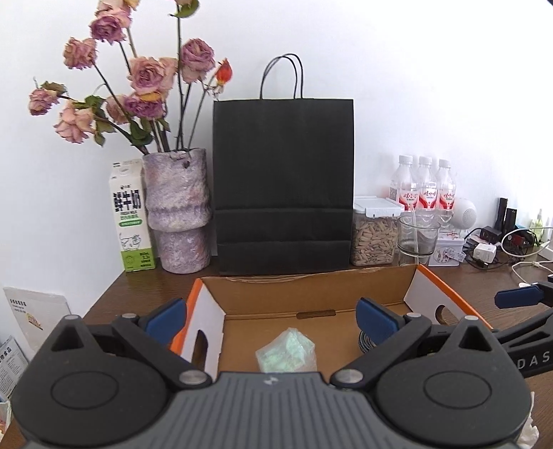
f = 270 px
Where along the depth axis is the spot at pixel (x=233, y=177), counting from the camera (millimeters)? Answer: 469
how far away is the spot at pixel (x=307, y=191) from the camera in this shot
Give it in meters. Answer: 0.476
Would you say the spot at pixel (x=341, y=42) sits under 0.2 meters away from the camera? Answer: no
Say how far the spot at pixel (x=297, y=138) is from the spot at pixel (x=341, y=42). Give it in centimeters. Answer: 29.3
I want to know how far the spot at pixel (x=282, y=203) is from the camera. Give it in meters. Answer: 0.484
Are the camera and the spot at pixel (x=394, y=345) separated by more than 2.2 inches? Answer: yes
